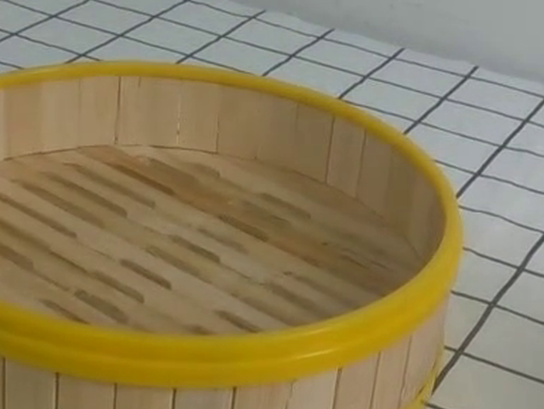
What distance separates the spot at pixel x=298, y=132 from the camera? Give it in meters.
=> 0.567 meters.
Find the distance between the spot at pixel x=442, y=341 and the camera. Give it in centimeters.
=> 48.4 centimeters.
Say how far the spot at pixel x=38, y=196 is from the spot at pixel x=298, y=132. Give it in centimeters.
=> 11.7 centimeters.
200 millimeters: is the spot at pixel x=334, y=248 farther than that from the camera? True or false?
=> True.
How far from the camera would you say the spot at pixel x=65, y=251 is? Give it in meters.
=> 0.504 meters.
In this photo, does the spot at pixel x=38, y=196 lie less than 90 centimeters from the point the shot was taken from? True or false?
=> True.
